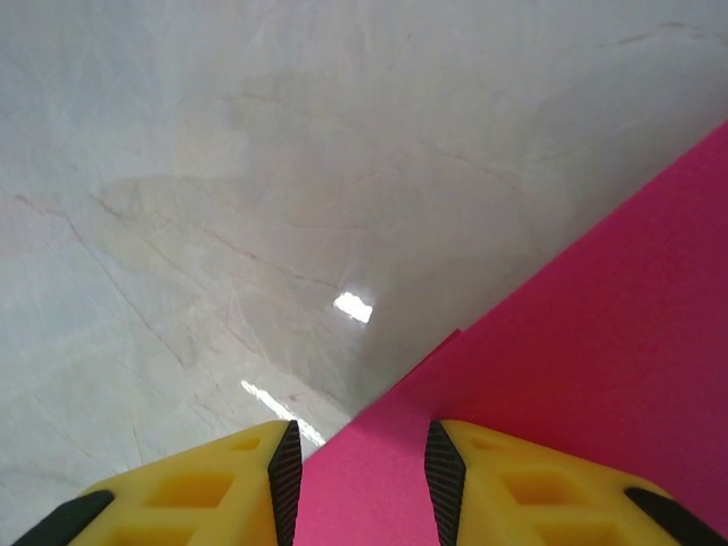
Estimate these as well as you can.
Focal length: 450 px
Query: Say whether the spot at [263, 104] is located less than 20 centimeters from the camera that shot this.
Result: yes
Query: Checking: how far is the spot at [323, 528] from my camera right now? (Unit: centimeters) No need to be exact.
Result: It's about 12 centimeters away.
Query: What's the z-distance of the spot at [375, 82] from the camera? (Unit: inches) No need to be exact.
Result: 3 inches from the camera.
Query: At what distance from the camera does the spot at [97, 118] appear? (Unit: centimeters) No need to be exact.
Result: Approximately 12 centimeters.
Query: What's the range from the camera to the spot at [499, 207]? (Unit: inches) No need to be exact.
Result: Looks like 3 inches.
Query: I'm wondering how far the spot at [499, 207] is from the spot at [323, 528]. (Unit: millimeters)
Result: roughly 94 millimeters
